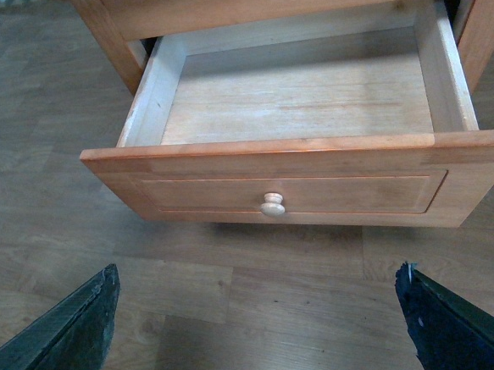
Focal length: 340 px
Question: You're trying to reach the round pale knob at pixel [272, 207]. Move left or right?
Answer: Right.

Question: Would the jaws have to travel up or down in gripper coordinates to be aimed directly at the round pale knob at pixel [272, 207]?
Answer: Down.

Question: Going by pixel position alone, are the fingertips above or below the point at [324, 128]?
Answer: Below.

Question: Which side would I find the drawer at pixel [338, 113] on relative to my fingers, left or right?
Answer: Right.

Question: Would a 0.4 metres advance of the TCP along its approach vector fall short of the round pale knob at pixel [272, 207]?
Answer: No.

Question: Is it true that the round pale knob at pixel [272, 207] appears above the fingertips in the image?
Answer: Yes.

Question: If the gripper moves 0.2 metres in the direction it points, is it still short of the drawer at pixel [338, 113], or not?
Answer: Yes.

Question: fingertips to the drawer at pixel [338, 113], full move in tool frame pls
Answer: Right by 0.132 metres, down by 0.047 metres and forward by 0.335 metres.

